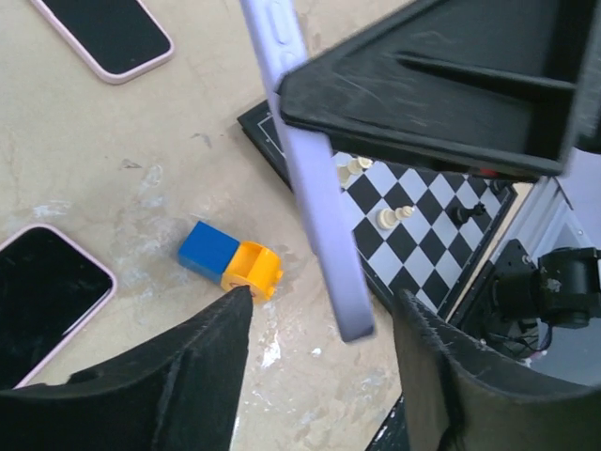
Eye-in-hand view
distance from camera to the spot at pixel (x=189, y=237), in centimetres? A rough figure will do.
approx. 33 cm
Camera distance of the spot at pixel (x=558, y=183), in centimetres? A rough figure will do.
approx. 69 cm
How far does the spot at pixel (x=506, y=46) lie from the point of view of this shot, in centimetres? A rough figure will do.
approx. 11 cm
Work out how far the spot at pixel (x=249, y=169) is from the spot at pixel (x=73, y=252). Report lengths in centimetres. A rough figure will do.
approx. 17 cm
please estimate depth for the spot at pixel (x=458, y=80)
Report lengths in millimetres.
approx. 109 mm
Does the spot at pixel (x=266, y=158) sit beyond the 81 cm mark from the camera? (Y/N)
N
